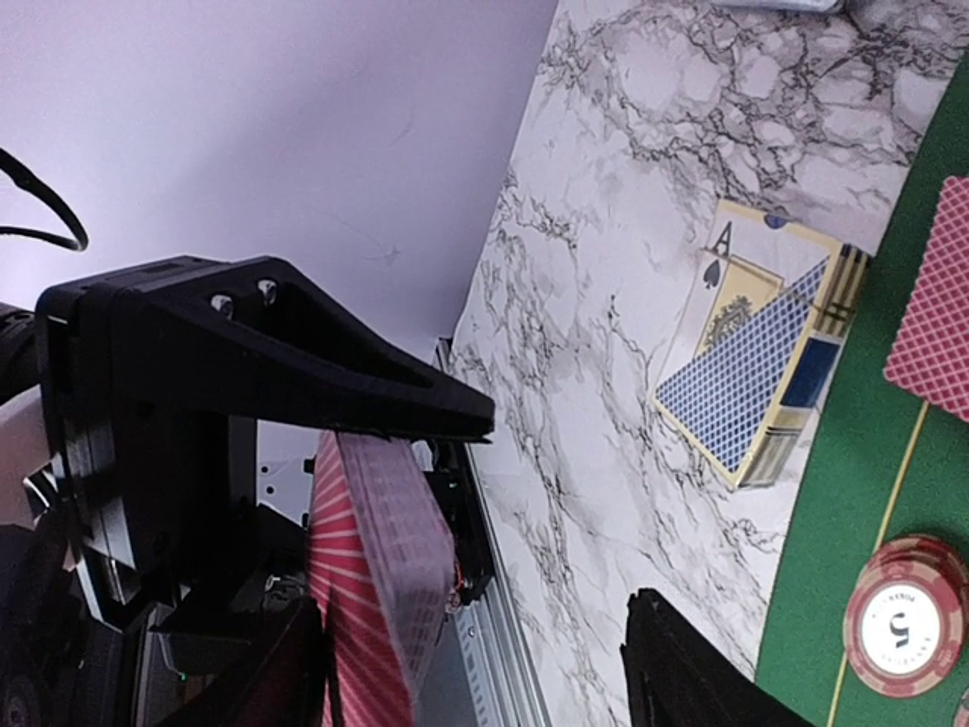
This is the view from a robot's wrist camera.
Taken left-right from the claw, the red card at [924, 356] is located 12.0 cm right.
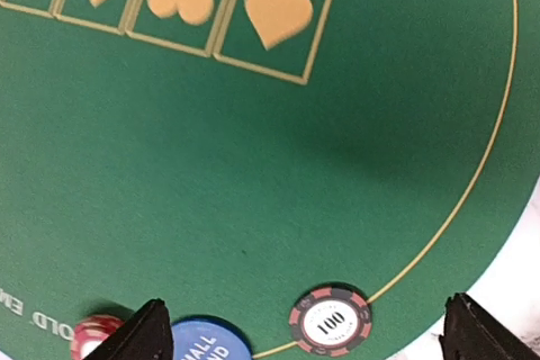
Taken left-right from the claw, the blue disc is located 4.7 cm left.
